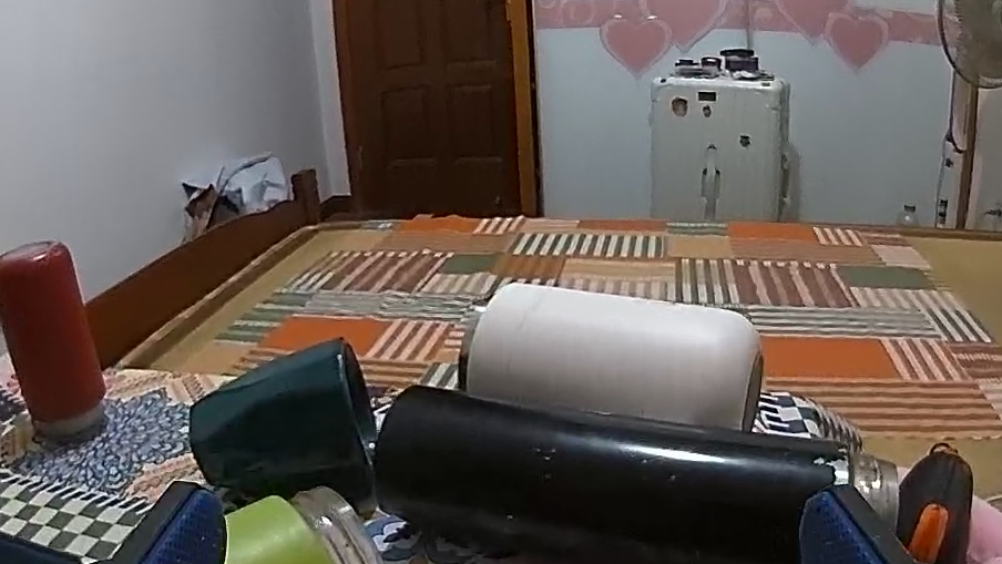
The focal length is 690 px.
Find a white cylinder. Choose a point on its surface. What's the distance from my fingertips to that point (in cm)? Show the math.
Where the fingertips would meet: at (516, 491), depth ≈ 12.9 cm
White cylinder: at (544, 345), depth ≈ 31.2 cm
Ahead = object depth − fingertip depth = 31.2 − 12.9 = 18.3 cm
Right of the fingertips ≈ 1.5 cm
Down from the fingertips ≈ -1.7 cm
Total distance = √(ahead² + right² + down²) = √(18.3² + 1.5² + (-1.7)²) = 18.4 cm
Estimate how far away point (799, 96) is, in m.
1.961
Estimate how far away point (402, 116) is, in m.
2.838
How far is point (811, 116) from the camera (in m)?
1.973
